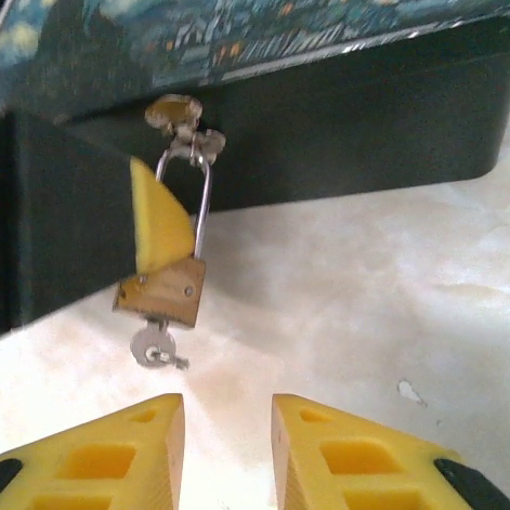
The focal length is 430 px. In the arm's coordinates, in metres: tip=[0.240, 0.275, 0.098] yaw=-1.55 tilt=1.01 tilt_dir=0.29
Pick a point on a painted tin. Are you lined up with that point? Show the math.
Painted tin: at (366, 132)
Going straight down, the gripper lands at: (313, 446)
Offset right in the image ≈ 0.042 m
Offset up in the image ≈ 0.113 m
Image right, in the arm's axes = (cos(yaw), sin(yaw)) = (cos(-1.55), sin(-1.55)) = (0.021, -1.000)
Image up, in the arm's axes = (-sin(yaw), cos(yaw)) = (1.000, 0.021)
Move = offset right × image right + offset up × image up = 0.042 × (0.021, -1.000) + 0.113 × (1.000, 0.021) = (0.114, -0.040) m
New position = tip + move = (0.240, 0.275) + (0.114, -0.040) = (0.354, 0.235) m
Distance to move = √(0.114² + (-0.040)²) = 0.121 m
Lined up (within 0.02 m)? 0.121 ≥ 0.02, so no
